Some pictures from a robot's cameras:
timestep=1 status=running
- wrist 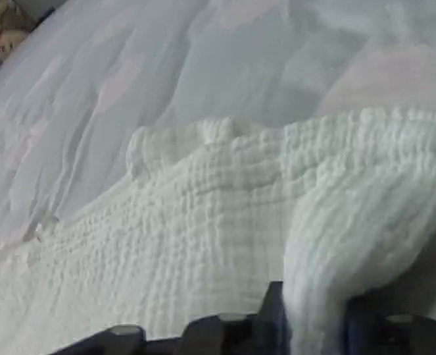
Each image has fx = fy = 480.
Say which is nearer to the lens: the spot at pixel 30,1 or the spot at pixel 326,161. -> The spot at pixel 326,161
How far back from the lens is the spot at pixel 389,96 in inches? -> 7.8 inches
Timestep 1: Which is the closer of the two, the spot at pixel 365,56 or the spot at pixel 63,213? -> The spot at pixel 365,56
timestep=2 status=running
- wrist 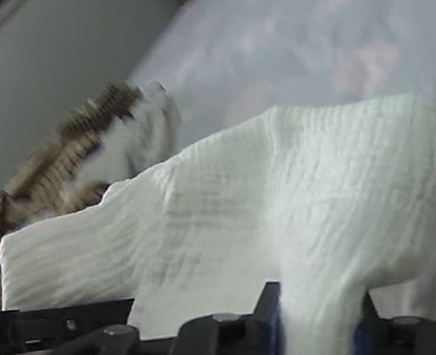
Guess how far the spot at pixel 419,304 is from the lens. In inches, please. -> 9.2 inches
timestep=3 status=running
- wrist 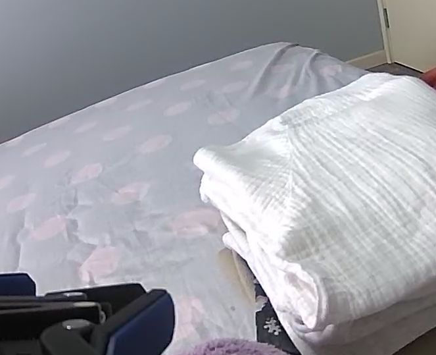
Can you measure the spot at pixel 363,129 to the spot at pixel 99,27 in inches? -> 70.5 inches
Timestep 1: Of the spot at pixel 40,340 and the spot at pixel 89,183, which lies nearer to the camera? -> The spot at pixel 40,340
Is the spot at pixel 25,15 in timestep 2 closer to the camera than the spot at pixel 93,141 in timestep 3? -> No
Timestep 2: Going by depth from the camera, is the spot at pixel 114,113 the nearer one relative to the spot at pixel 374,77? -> No
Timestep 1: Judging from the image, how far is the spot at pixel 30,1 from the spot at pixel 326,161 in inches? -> 90.4 inches
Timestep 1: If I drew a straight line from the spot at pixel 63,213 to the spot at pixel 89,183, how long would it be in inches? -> 1.1 inches
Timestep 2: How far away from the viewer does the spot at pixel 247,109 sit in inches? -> 21.0 inches
